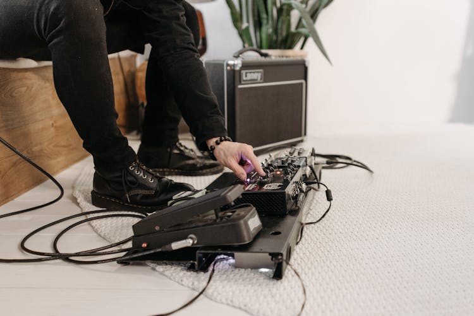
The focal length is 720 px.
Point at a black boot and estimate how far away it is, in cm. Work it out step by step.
Pixel: (134, 190)
Edges: (93, 188), (193, 190)
Size in the image = √((193 − 93)² + (190 − 188)²) = 100 px
Actual size ≈ 28.0 cm
Depth = focal length × actual size / size in the image = 720 × 28.0 / 100 = 201.6 cm
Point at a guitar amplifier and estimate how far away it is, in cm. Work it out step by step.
Pixel: (261, 99)
Edges: (205, 60), (305, 134)
Size in the image = √((305 − 205)² + (134 − 60)²) = 124 px
Actual size ≈ 49.0 cm
Depth = focal length × actual size / size in the image = 720 × 49.0 / 124 = 284.5 cm
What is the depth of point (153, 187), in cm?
203.1
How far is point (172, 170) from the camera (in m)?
2.513
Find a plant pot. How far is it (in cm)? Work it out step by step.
Pixel: (286, 53)
Edges: (261, 50), (307, 54)
Size in the image = √((307 − 261)² + (54 − 50)²) = 46 px
Actual size ≈ 20.7 cm
Depth = focal length × actual size / size in the image = 720 × 20.7 / 46 = 324.0 cm
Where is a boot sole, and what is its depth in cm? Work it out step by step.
Pixel: (121, 204)
Edges: (91, 198), (164, 207)
Size in the image = √((164 − 91)² + (207 − 198)²) = 74 px
Actual size ≈ 21.0 cm
Depth = focal length × actual size / size in the image = 720 × 21.0 / 74 = 204.3 cm
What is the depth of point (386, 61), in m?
3.747
